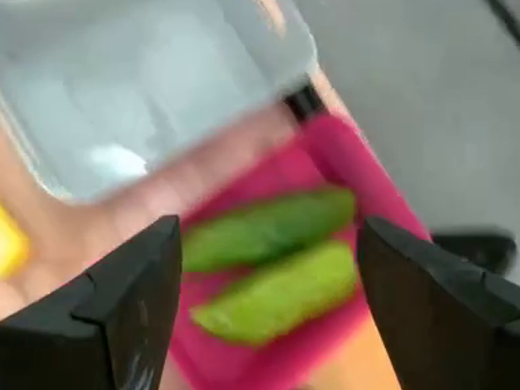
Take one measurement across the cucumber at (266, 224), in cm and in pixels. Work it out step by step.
Physical size ≈ 4.0 cm
Edges: (260, 202), (275, 258)
Apparent size = sqrt((275 - 260)^2 + (258 - 202)^2) = 58 px
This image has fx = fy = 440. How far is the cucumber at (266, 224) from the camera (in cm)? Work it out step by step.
Depth = focal length * physical size / apparent size = 440 * 4.0 / 58 = 30.3 cm
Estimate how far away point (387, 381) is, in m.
0.337
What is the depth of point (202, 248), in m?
0.293
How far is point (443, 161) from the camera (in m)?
1.381
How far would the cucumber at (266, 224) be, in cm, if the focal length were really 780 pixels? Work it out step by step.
Depth = focal length * physical size / apparent size = 780 * 4.0 / 58 = 53.8 cm
